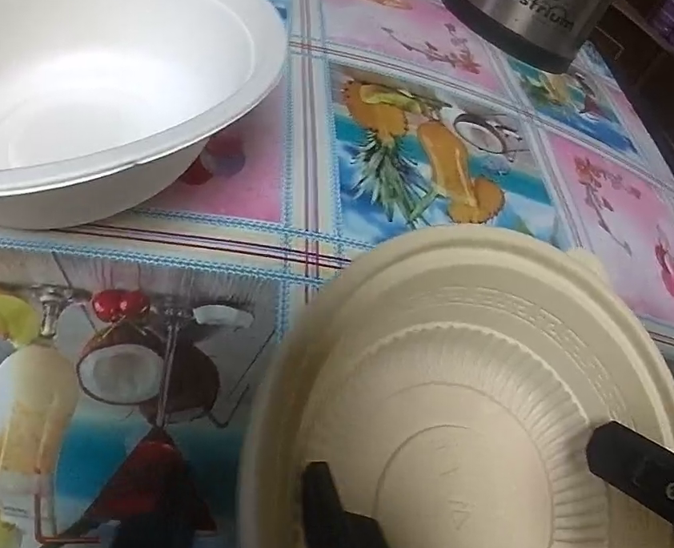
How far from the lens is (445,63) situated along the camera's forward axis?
0.961 feet

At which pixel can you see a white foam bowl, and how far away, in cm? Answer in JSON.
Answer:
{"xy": [63, 78], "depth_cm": 17.7}

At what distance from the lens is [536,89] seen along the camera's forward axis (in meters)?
0.329

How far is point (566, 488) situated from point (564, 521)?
0.039 feet

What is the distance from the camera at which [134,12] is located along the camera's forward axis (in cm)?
17.5

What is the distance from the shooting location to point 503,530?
13.8 centimetres

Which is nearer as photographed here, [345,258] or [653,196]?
[345,258]

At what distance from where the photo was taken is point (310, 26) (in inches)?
10.62

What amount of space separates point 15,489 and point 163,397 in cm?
5.0

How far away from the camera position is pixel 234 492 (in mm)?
120

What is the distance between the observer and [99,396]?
122mm

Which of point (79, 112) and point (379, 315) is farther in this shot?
point (79, 112)

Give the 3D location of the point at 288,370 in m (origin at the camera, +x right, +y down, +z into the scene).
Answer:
(-0.010, 0.020, 0.099)

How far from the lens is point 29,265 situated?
0.442 ft

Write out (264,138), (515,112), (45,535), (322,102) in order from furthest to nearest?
(515,112)
(322,102)
(264,138)
(45,535)

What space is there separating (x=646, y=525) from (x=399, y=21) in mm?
319

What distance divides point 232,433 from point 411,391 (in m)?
0.055

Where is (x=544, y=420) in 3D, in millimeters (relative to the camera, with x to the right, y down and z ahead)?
(74, 47, 156)
